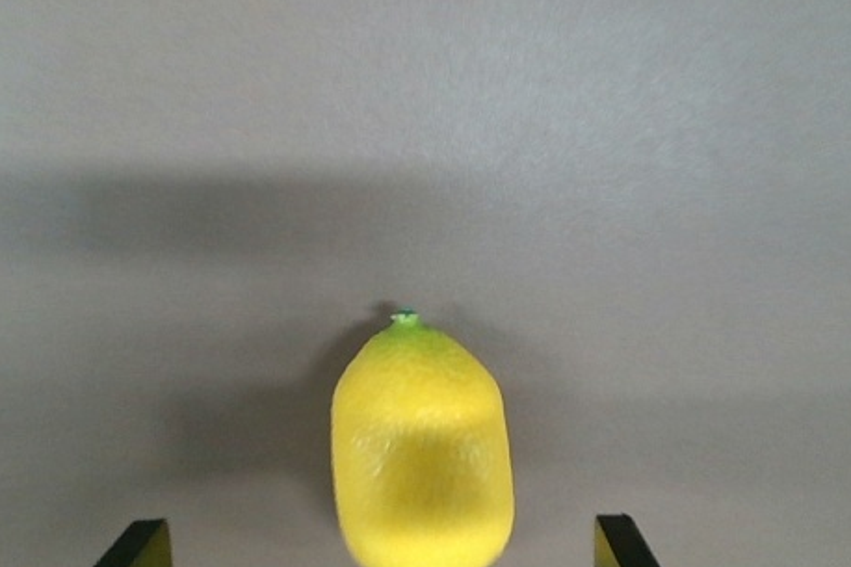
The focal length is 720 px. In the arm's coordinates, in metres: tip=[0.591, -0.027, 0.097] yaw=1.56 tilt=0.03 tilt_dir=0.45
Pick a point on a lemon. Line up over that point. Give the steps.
Lemon: at (420, 445)
Where the gripper would land: (390, 447)
Error right in the image ≈ 0.009 m
Error up in the image ≈ 0.001 m
Image right, in the arm's axes = (cos(yaw), sin(yaw)) = (cos(1.56), sin(1.56)) = (0.011, 1.000)
Image up, in the arm's axes = (-sin(yaw), cos(yaw)) = (-1.000, 0.011)
Move = error right * image right + error up * image up = 0.009 * (0.011, 1.000) + 0.001 * (-1.000, 0.011) = (-0.001, 0.009) m
Target = tip + move = (0.591, -0.027) + (-0.001, 0.009) = (0.590, -0.018) m
Distance to move = sqrt((-0.001)^2 + 0.009^2) = 0.009 m
Lined up to begin with (within 0.02 m)? 0.009 < 0.02, so yes
